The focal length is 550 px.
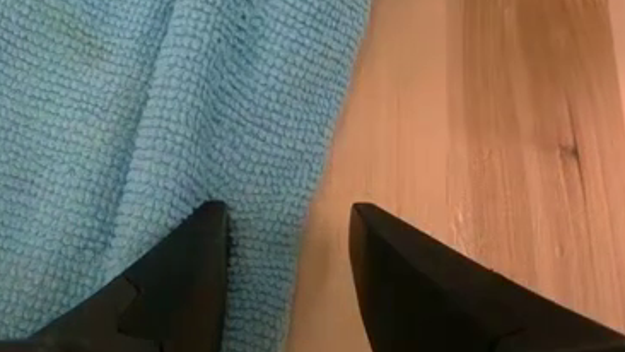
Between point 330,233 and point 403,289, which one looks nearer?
point 403,289

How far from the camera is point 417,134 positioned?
115mm

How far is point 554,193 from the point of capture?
0.12 m

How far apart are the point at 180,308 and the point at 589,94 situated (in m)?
0.10

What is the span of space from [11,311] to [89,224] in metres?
0.02

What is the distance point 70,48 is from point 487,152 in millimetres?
91

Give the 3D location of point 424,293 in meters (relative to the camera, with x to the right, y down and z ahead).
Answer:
(0.014, 0.015, 0.077)

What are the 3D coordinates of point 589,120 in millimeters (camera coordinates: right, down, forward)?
(56, -12, 122)

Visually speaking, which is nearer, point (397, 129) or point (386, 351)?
point (386, 351)

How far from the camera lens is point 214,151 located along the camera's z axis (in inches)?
4.36

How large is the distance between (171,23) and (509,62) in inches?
2.82

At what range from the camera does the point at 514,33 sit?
0.12m

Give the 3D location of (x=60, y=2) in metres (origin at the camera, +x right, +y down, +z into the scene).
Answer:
(-0.056, -0.039, 0.114)

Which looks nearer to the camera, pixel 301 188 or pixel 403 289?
pixel 403 289

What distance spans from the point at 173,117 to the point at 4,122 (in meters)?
0.04

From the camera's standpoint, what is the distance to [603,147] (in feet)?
0.40

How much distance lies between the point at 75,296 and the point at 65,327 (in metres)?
0.05

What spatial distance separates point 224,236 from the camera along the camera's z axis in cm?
9.7

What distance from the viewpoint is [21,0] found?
0.11 metres

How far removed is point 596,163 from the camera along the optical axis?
12.1 centimetres

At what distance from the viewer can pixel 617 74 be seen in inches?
4.95
